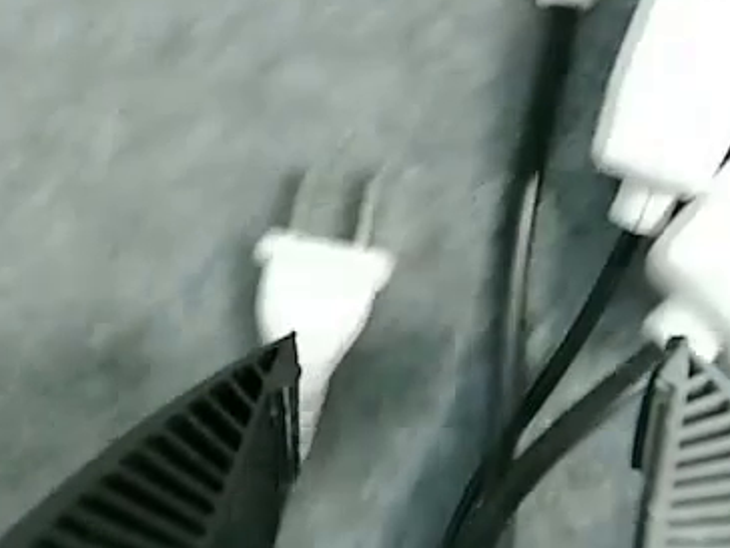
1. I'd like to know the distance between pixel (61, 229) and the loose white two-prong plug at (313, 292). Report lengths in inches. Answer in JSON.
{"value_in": 2}
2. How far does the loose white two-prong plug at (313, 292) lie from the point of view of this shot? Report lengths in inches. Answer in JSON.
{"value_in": 6}
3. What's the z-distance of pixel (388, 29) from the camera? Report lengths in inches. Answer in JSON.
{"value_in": 7}
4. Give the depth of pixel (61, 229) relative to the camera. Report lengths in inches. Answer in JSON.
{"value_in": 7}
